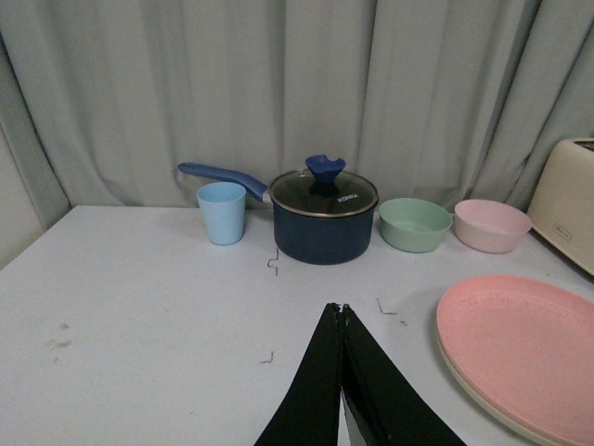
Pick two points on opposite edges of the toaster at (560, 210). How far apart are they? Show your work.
Physical size ≈ 17.9 cm
Opposite edges: (560, 141), (560, 252)
Size in the image = 252 - 141 = 111 px
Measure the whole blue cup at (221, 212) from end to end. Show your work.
Physical size ≈ 10.5 cm
Opposite edges: (221, 182), (221, 244)
Size in the image = 244 - 182 = 62 px
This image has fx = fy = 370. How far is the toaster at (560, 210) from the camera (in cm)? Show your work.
Distance = focal length * physical size / size in the image = 370 * 17.9 / 111 = 59.7 cm
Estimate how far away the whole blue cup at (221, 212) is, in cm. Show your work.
Distance = focal length * physical size / size in the image = 370 * 10.5 / 62 = 62.7 cm
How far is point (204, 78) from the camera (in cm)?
55.7
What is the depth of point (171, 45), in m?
0.540
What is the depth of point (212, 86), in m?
0.564
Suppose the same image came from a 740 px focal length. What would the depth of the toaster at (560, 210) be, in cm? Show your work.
Distance = focal length * physical size / size in the image = 740 * 17.9 / 111 = 119.3 cm
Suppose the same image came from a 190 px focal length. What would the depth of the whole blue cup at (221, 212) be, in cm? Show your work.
Distance = focal length * physical size / size in the image = 190 * 10.5 / 62 = 32.2 cm
